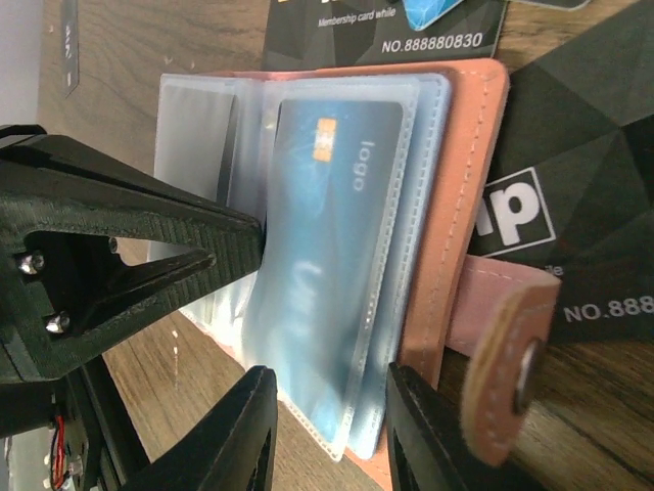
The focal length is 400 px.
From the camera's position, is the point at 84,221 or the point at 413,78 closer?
the point at 413,78

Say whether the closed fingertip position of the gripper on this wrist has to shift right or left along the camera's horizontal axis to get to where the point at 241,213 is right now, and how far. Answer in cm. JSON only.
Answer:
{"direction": "left", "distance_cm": 2.9}

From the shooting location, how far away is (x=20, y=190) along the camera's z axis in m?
0.099

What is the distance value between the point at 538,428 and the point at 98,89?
12.93 inches

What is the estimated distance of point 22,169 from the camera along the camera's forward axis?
0.107 m

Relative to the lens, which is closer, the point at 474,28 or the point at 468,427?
the point at 468,427

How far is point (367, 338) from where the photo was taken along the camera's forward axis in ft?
0.314

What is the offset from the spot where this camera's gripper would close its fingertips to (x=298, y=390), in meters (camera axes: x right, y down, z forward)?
(-0.009, 0.007, 0.019)

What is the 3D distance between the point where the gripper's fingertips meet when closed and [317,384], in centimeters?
1.4

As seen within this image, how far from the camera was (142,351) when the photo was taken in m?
0.235

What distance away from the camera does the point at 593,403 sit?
0.235 ft

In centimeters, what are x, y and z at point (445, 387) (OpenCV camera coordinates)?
(2.8, 3.3, 9.3)

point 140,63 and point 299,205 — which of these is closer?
point 299,205

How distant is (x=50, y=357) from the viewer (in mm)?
121

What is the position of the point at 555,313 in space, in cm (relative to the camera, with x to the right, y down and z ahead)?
(4.4, 1.3, 7.6)

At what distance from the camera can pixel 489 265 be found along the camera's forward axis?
0.084 meters

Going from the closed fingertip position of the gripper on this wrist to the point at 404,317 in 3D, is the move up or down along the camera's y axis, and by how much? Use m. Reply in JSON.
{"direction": "up", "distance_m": 0.018}

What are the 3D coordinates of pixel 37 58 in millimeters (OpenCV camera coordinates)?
(-356, -231, 489)

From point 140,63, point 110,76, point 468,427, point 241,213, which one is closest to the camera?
point 468,427

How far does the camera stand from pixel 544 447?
7.8 cm

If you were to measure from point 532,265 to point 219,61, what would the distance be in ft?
0.473

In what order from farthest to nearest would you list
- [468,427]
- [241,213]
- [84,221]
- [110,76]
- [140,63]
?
[110,76] > [140,63] > [241,213] > [84,221] > [468,427]

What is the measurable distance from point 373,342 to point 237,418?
0.039m

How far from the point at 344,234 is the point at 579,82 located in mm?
56

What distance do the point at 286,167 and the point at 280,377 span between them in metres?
0.063

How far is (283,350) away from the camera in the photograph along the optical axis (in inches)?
4.72
